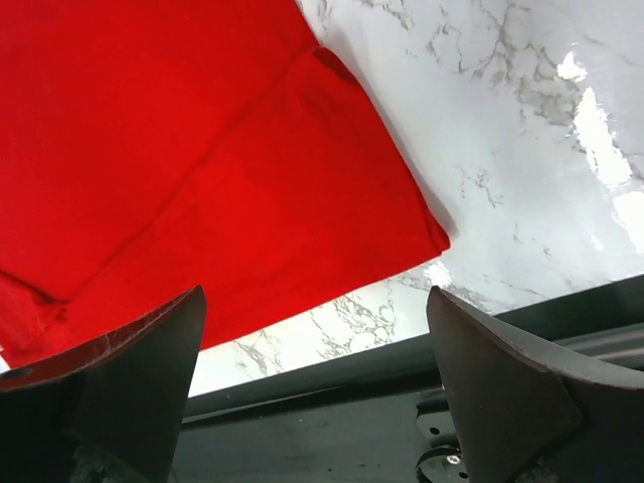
> What's the depth to the spot at pixel (539,318), in mm? Roughly is fine. Leave out the unit.
206
> What is the depth value of the spot at pixel (200,426), in mm? Roughly is fine. Leave out the unit.
399
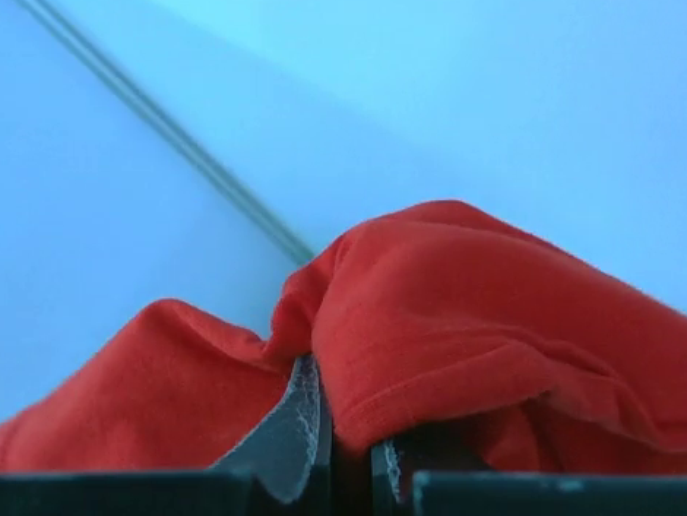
> What's the depth to the spot at pixel (67,322), in mm? Roughly is fine. Leave out the unit.
839
> What is the depth value of the spot at pixel (268,67), in mm? Roughly is fine. Leave out the unit.
670
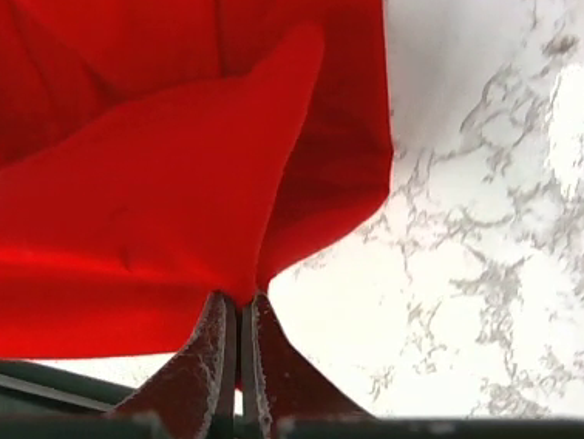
> What's the depth to the spot at pixel (430,415), in mm? Roughly is fine. Leave out the unit.
338
> What is the depth value of the spot at pixel (507,104), in mm? Roughly is fine. Leave out the unit.
276
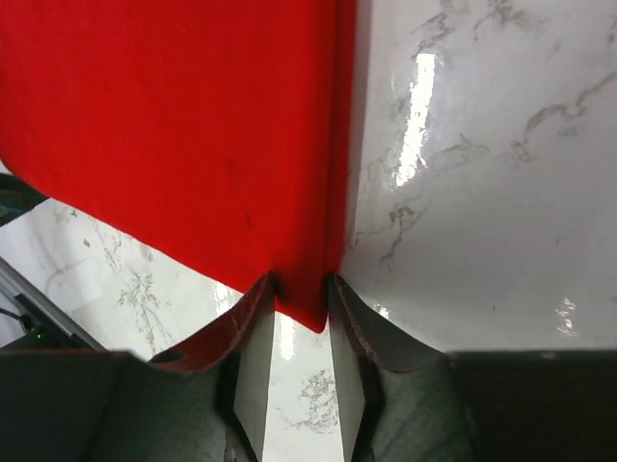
> What's the depth to the spot at pixel (99,45), in mm? Roughly is fine. Leave out the unit.
170
> What is the depth value of the spot at pixel (365,281), in mm? Roughly is fine. Leave out the unit.
143
